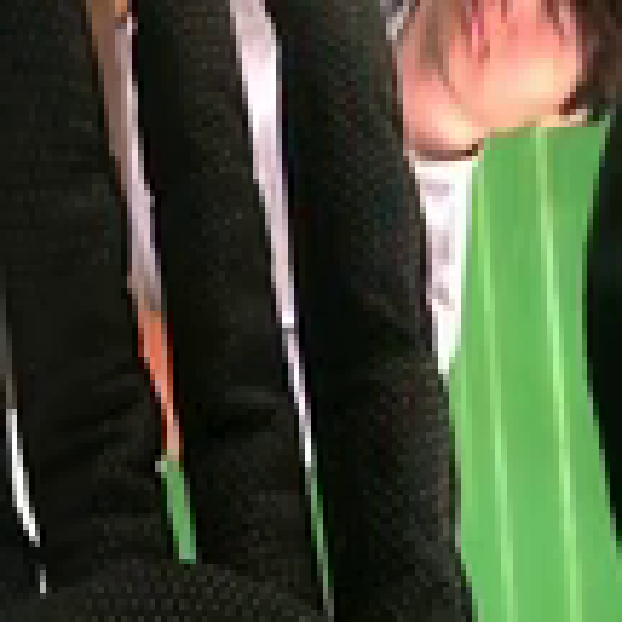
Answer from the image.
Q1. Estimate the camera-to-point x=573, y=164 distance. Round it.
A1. The z-distance from the camera to point x=573, y=164 is 1.3 m.

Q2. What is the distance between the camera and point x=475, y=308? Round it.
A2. The depth of point x=475, y=308 is 1.3 m.

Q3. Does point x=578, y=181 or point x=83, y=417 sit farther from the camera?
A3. Checking point x=578, y=181 against point x=83, y=417, the farther from the camera turns out to be point x=578, y=181.

